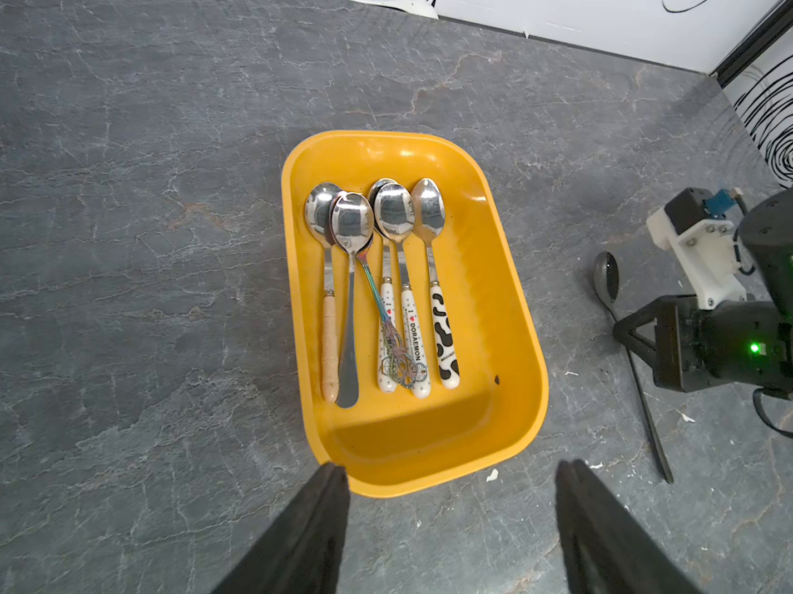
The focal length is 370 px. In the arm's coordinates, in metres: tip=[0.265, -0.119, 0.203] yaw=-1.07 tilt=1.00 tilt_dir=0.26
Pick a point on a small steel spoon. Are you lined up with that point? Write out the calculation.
Small steel spoon: at (352, 214)
Going straight down, the gripper lands at: (368, 475)
Gap right in the image ≈ -0.028 m
Gap up in the image ≈ 0.183 m
Image right, in the arm's axes = (cos(yaw), sin(yaw)) = (cos(-1.07), sin(-1.07)) = (0.480, -0.877)
Image up, in the arm's axes = (-sin(yaw), cos(yaw)) = (0.877, 0.480)
Move = gap right * image right + gap up * image up = -0.028 * (0.480, -0.877) + 0.183 * (0.877, 0.480) = (0.147, 0.112) m
Goal = tip + move = (0.265, -0.119) + (0.147, 0.112) = (0.412, -0.007) m
Length of the move = sqrt(0.147^2 + 0.112^2) = 0.185 m
Lined up (within 0.02 m)? 0.185 >= 0.02, so no
